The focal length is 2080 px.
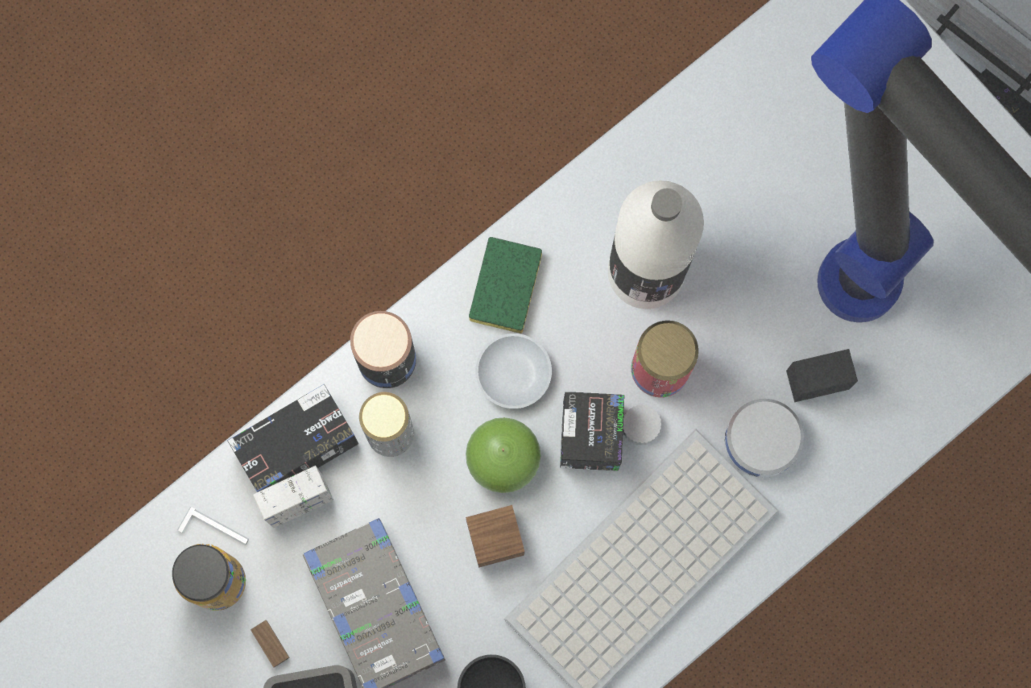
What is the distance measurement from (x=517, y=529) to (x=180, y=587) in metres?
0.368

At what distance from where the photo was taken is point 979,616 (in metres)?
3.196

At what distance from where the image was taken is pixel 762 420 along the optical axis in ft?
7.566

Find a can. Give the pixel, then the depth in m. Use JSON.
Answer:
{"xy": [763, 437], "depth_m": 2.303}

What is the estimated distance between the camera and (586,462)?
2275mm

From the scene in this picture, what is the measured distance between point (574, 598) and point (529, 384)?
24.6 cm

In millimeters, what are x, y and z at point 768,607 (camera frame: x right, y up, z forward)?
(388, -403, 3197)

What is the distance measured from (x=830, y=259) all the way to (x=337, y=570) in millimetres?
649

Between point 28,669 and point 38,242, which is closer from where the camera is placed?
point 28,669

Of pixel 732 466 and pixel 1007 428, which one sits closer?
pixel 732 466

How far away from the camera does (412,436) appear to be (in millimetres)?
2314

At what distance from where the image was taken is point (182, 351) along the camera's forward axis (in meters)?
3.266

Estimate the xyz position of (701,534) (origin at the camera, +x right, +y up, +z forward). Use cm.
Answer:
(20.6, -21.0, 230.1)

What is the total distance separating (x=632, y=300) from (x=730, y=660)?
3.346 ft

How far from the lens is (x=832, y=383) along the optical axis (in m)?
2.290

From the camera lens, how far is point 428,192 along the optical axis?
331.5 centimetres

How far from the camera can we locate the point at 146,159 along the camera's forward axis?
10.901ft
